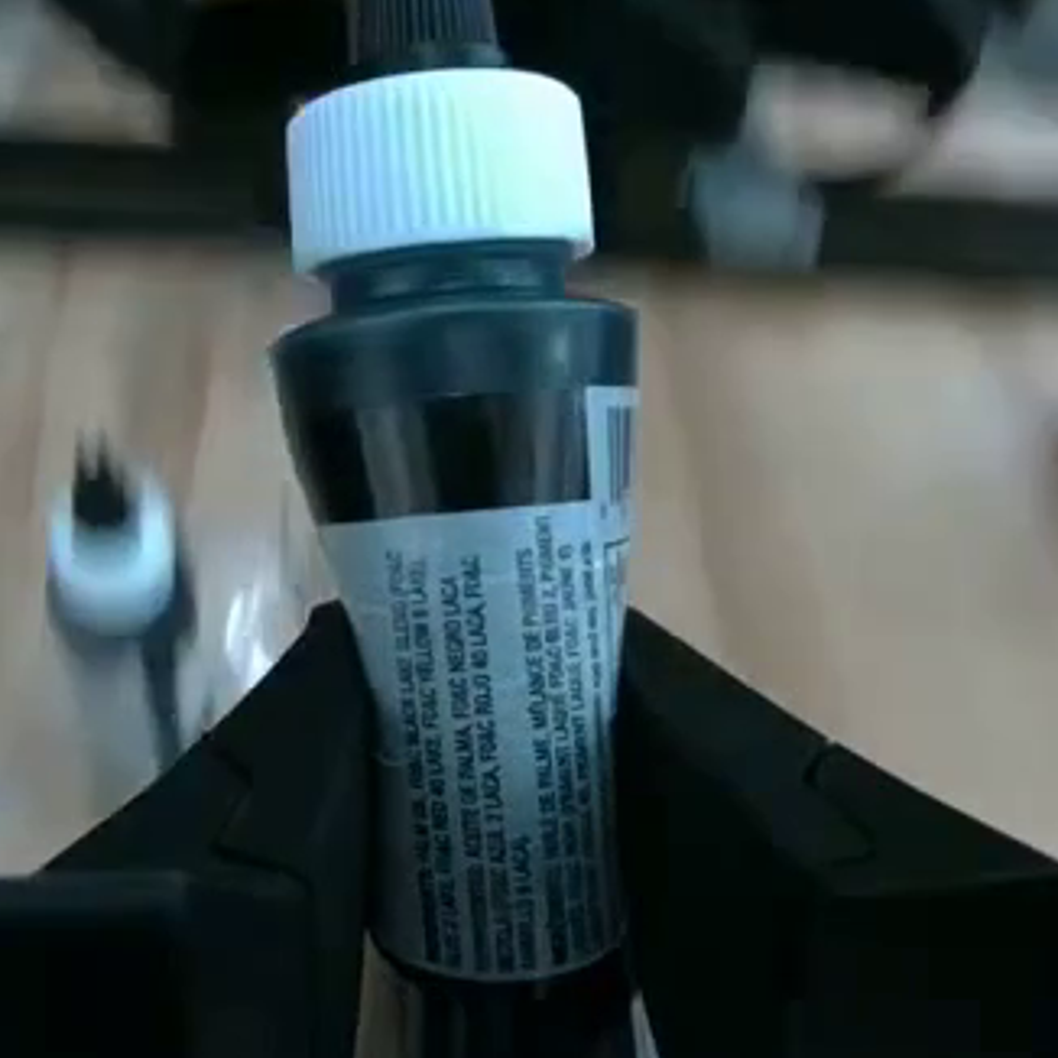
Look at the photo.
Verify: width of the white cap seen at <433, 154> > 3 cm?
No.
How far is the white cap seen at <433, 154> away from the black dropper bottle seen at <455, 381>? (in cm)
Looks like 2 cm.
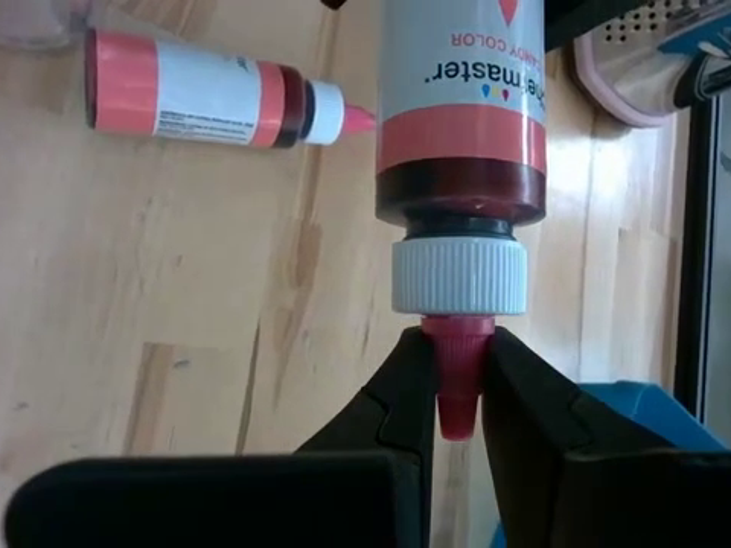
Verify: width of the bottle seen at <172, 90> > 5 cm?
No.
